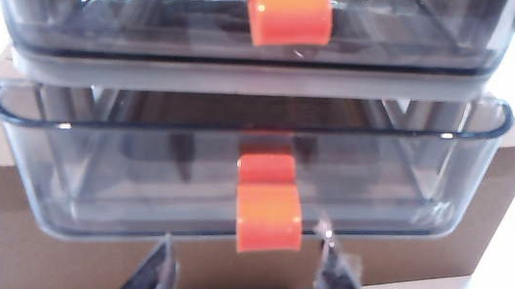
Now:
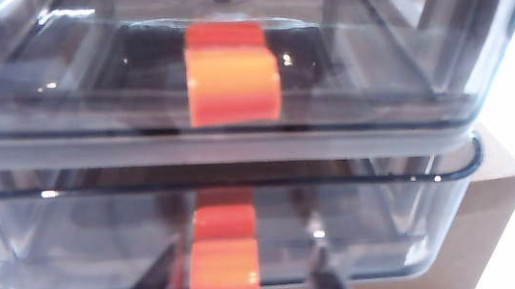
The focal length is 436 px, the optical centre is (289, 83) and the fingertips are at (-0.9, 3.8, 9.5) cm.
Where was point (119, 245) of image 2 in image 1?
[166, 182]
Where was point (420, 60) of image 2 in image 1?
[446, 21]
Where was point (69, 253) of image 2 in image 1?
[119, 186]
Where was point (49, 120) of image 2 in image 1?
[114, 44]
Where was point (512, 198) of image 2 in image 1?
out of view
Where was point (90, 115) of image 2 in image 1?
[153, 40]
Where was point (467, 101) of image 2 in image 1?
[488, 55]
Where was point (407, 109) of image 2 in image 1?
[435, 57]
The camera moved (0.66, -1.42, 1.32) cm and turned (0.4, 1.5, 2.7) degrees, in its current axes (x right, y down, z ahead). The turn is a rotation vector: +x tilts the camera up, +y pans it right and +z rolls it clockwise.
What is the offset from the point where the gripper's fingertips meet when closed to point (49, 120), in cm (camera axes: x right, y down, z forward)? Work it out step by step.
Same point in image 1: (114, 44)
Lens distortion: small
With the camera's turn undone = (114, 44) rotated by (-0.4, -1.5, -2.7) degrees = (99, 55)
Parallax in y = 55 - 120 = -65 px
Pixels from centre = 55 - 83 = -28 px
Depth = (focal length * move down - pixels from centre * move ahead) / parallax = (436 * (-1.42) - (-28) * 1.32) / (-65) = (-619.12 - (-36.96)) / (-65) = -582.16 / (-65) = 9.0 cm
Right of the camera = (x - centre x) * depth / focal length = (49 - 289) * 9.0 / 436 = -5.0 cm
Down from the camera = (y - centre y) * depth / focal length = (120 - 83) * 9.0 / 436 = 0.8 cm
From the fingertips = (right, down, depth) - fingertips = (-5.0, 0.8, 9.0) - (-0.9, 3.8, 9.5) = (-4.1, -3.0, -0.5) cm
Is that point where the fingertips would close? no
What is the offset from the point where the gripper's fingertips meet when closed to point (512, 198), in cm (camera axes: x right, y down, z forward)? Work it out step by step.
Same point in image 1: out of view, so can't triangulate
Depth by eye ~ 18.7 cm
Right of the camera = (x - centre x) * depth / focal length = (512 - 289) * 18.7 / 436 = 9.6 cm
Down from the camera = (y - centre y) * depth / focal length = (198 - 83) * 18.7 / 436 = 4.9 cm
From the fingertips = (right, down, depth) - fingertips = (9.6, 4.9, 18.7) - (-0.9, 3.8, 9.5) = (10.5, 1.1, 9.2) cm
Is that point where the fingertips would close? no
